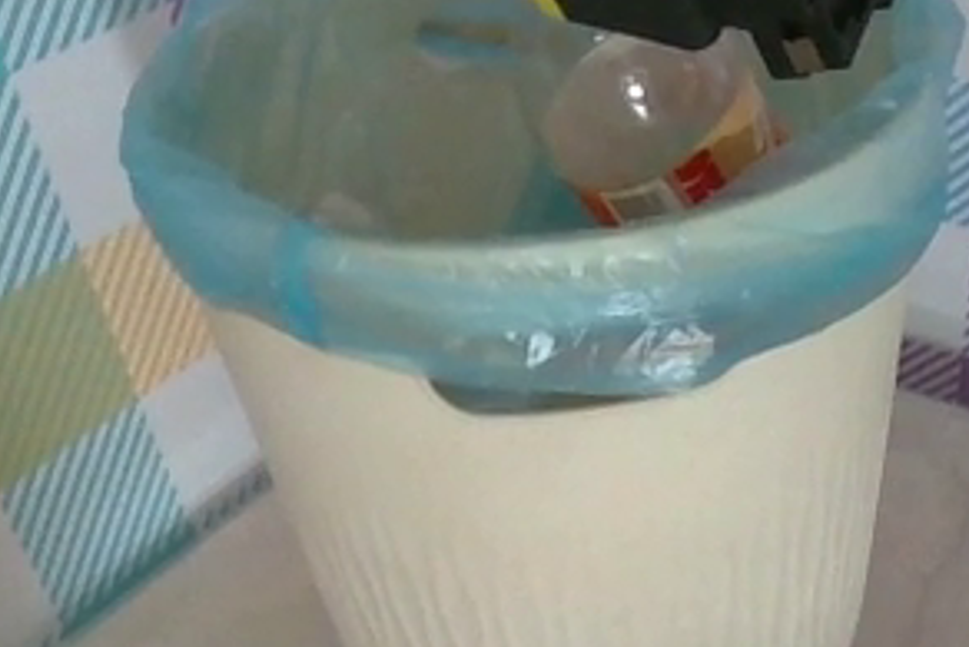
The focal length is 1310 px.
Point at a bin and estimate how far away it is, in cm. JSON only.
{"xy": [575, 456], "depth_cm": 37.4}
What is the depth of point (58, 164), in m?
0.59
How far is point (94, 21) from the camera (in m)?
0.58
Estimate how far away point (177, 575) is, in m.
0.68
